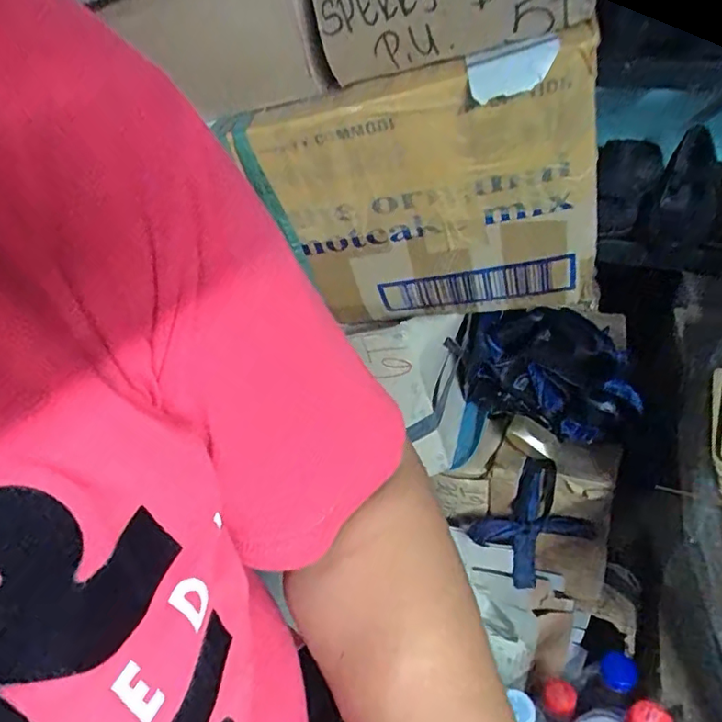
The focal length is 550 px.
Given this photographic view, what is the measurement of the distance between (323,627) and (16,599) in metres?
0.15

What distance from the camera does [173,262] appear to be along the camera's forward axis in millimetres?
163

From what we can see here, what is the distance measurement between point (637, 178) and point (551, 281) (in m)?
0.35

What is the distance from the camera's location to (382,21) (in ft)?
1.17

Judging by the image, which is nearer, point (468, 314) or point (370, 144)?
point (370, 144)

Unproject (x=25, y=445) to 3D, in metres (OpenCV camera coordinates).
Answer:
(-0.080, 0.020, 0.131)

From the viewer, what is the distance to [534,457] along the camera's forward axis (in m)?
0.53

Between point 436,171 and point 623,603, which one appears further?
point 623,603

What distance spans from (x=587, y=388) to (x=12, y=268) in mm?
483

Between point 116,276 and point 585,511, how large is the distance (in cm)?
46.7

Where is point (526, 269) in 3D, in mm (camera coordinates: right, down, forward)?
(131, -72, 437)

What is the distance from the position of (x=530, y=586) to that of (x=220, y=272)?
488mm

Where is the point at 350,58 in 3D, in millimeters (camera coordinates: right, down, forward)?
(-7, -205, 376)

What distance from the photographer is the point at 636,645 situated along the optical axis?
0.54 m

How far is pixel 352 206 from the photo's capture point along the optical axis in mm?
417

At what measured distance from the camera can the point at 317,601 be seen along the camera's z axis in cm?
25.2

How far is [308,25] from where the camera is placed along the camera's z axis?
1.235ft

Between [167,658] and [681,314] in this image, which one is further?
[681,314]

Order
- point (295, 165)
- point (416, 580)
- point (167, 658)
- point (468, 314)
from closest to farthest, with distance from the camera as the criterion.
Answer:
point (167, 658) < point (416, 580) < point (295, 165) < point (468, 314)

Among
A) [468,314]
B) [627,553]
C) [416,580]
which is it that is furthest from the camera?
[627,553]

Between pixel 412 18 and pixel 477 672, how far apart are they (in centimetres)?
36.7

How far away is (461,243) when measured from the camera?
431 mm

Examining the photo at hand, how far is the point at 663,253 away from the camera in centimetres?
73.2
